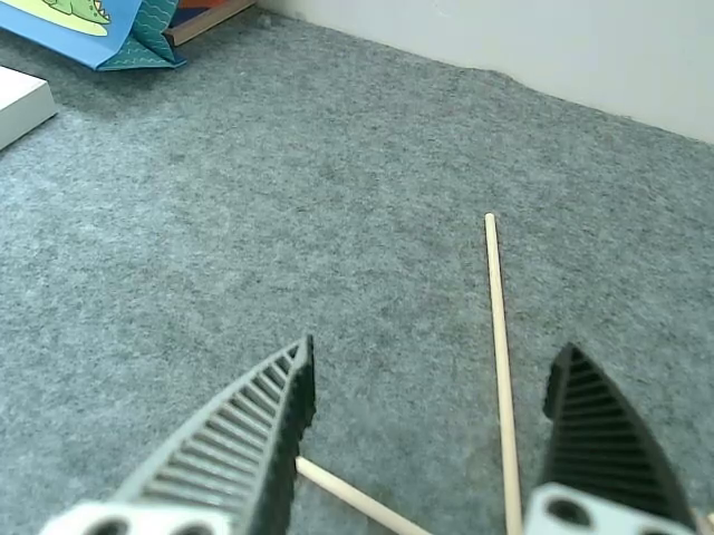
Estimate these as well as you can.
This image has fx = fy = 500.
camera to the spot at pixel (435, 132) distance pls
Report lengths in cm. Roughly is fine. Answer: 36 cm.
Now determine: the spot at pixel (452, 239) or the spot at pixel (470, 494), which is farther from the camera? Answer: The spot at pixel (452, 239).
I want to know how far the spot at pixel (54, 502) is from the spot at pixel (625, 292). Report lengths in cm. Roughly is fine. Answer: About 28 cm.
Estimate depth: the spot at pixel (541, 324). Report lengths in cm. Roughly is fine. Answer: 25 cm from the camera.
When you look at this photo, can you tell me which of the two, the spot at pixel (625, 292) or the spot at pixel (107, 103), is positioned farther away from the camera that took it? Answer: My answer is the spot at pixel (107, 103).
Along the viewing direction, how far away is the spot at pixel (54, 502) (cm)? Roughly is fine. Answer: I'd estimate 18 cm.
